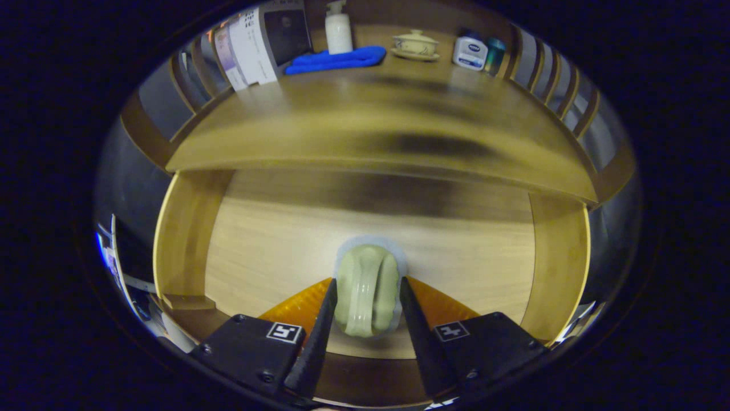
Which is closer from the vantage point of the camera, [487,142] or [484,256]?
[487,142]

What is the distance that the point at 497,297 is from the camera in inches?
6.61

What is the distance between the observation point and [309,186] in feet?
0.79

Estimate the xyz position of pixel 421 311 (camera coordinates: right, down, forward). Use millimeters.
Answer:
(31, 68, 94)

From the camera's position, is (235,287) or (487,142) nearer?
(487,142)

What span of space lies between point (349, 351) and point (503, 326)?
0.18 m

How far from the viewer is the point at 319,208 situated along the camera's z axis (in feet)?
0.75

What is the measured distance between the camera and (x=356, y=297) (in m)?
0.13

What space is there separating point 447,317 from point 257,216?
254 millimetres

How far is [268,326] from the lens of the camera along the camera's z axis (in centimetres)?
6.4

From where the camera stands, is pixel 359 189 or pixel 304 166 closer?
pixel 304 166

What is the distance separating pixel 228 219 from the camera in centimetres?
22.8

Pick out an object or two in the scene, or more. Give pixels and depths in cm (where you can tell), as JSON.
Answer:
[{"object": "white pump bottle", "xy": [338, 27]}, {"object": "drawer", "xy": [370, 217], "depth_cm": 22.0}, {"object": "teal can", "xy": [495, 55]}, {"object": "folded blue cloth", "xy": [336, 60]}, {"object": "saucer", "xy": [414, 56]}, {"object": "white-and-blue jar", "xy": [469, 53]}]

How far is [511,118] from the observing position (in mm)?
143

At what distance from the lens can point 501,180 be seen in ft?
0.37

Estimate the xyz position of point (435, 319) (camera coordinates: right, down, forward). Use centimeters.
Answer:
(3.6, 6.8, 8.2)

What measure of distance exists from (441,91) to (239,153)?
0.22m

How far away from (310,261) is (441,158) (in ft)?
0.59
